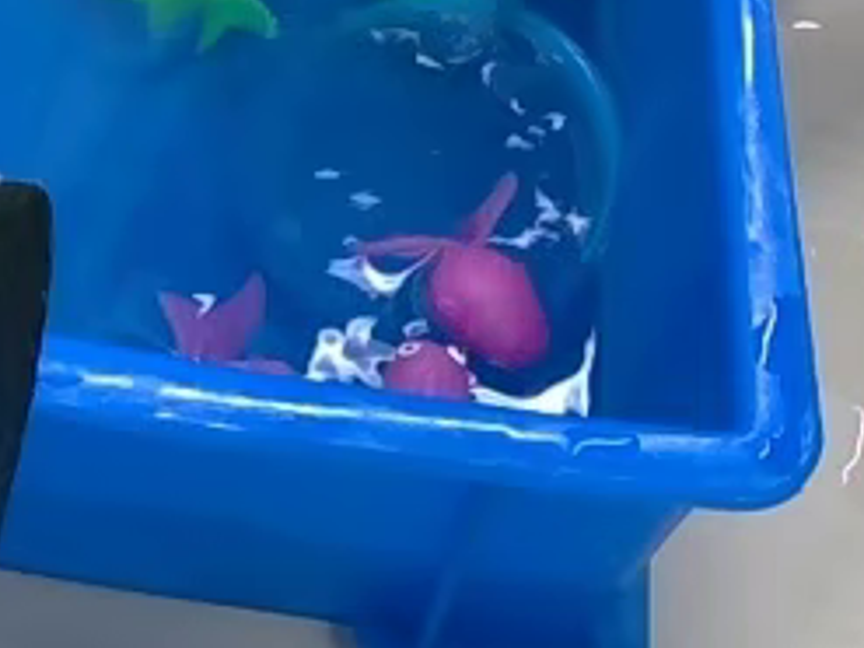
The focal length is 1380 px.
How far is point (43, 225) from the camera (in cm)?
10.1
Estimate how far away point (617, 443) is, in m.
0.163
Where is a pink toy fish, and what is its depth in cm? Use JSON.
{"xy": [487, 309], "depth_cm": 23.6}
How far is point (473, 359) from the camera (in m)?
0.234
